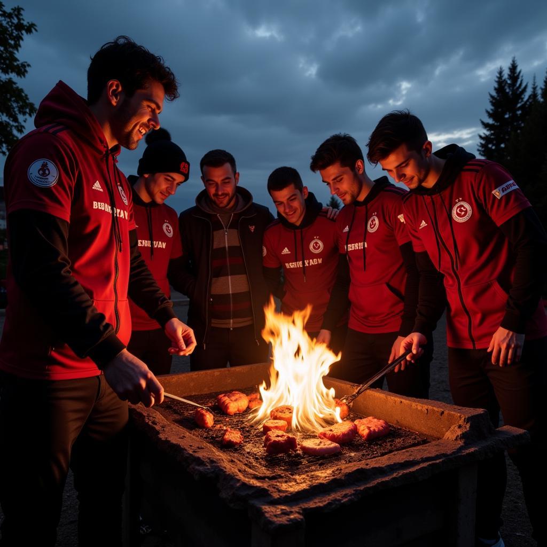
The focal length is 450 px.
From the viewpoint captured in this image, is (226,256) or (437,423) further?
(226,256)

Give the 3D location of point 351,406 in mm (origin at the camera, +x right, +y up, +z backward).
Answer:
(486, -834, -2811)

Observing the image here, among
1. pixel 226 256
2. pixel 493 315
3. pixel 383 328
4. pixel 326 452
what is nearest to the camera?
pixel 326 452

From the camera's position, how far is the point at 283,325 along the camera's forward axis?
3.37 metres

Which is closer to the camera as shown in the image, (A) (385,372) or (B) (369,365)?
(A) (385,372)

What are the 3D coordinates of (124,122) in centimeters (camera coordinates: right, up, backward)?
(-71, 72, -213)

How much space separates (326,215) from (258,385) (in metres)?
1.83

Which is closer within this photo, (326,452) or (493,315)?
(326,452)

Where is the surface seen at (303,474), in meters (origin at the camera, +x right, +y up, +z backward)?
(0.11, -0.77, -1.71)

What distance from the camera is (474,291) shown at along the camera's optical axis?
2.62m

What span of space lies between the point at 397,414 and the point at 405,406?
0.27 ft

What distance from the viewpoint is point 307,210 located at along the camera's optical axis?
4395 millimetres

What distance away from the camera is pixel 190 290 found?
13.9ft

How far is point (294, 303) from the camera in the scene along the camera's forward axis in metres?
4.32

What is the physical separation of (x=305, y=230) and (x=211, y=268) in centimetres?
97

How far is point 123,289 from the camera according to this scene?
85.3 inches

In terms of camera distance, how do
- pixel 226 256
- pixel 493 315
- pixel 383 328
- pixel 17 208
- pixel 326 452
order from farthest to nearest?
pixel 226 256 > pixel 383 328 > pixel 493 315 > pixel 326 452 > pixel 17 208

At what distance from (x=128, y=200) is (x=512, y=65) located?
42.1 m

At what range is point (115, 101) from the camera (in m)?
2.10

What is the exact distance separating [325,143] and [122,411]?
2758 mm

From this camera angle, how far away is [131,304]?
388 centimetres

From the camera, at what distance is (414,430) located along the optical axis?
2369mm

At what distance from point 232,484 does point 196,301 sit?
2743mm
